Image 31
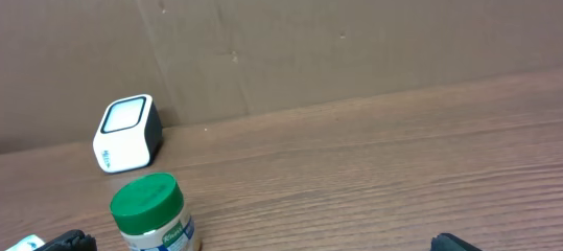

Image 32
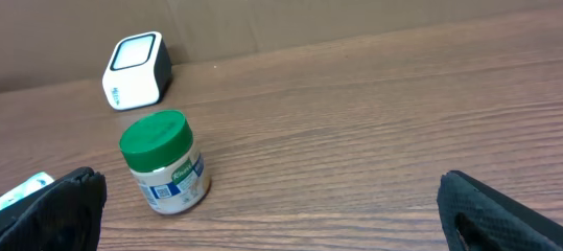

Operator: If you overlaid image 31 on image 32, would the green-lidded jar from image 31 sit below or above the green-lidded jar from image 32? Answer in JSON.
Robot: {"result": "below"}
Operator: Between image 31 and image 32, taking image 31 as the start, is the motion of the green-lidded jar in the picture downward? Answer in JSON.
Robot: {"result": "no"}
